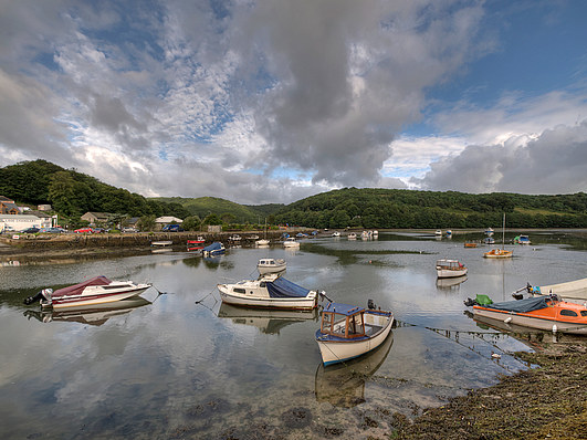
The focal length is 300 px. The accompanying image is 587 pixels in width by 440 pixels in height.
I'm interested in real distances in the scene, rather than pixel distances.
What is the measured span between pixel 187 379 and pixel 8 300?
73.7 feet

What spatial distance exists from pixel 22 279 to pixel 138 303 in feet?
58.3

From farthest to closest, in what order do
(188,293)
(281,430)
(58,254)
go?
(58,254)
(188,293)
(281,430)

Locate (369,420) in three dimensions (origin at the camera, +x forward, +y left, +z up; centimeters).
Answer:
(942, -248, -649)

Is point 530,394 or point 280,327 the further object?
point 280,327

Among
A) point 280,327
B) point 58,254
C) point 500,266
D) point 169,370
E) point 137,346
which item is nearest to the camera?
point 169,370

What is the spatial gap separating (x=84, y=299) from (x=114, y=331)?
20.8 feet

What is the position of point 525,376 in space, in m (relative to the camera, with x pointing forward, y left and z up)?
(11.57, -9.40, -6.35)

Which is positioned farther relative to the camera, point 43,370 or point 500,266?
point 500,266

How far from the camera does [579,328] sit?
1594 centimetres

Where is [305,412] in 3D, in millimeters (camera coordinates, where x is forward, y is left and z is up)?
(10085, -437, -6617)

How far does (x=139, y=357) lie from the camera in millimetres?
14991

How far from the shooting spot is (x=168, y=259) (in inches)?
2047

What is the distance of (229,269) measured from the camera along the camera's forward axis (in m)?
43.0

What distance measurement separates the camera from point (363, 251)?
208 ft

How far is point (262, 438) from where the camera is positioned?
8.85 meters

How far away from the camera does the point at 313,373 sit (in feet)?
42.6

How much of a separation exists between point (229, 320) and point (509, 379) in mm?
16217

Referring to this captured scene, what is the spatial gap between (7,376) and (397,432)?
16.2m

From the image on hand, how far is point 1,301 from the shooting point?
2484cm

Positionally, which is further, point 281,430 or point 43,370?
point 43,370

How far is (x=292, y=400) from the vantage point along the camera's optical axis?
1087 cm

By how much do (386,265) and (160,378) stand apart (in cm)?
3559
